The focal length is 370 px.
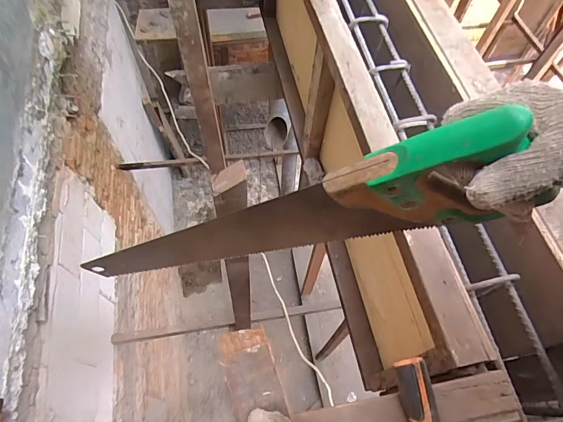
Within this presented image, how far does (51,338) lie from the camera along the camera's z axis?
1274 millimetres

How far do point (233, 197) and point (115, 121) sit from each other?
6.664ft

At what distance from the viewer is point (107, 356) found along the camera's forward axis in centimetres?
169.5

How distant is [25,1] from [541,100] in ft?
5.671

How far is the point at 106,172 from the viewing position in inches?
85.28

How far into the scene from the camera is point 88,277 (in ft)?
5.378

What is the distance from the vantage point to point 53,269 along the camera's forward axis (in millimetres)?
1361

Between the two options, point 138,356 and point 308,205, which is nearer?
point 308,205

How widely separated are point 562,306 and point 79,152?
1.914 meters

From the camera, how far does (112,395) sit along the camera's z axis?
1681 millimetres

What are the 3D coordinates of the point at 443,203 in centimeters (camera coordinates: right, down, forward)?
(13.4, -0.6, 31.1)

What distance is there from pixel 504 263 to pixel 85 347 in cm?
158.6

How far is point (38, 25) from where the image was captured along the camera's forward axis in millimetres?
1449

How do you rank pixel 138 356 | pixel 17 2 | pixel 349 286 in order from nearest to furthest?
pixel 349 286 < pixel 17 2 < pixel 138 356

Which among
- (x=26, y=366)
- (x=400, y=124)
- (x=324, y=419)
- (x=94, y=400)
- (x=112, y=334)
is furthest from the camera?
(x=112, y=334)

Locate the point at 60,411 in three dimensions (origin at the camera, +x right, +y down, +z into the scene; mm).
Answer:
(-774, 703, 1295)

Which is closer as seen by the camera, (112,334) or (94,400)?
(94,400)

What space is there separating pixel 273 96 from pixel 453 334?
110.7 cm

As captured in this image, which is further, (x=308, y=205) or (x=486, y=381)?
(x=486, y=381)

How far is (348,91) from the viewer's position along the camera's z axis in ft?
2.061

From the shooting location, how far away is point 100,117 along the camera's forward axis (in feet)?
7.304

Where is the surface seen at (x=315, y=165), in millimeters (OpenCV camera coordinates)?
(91, -122, 1006)

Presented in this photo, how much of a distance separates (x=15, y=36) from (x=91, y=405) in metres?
1.424
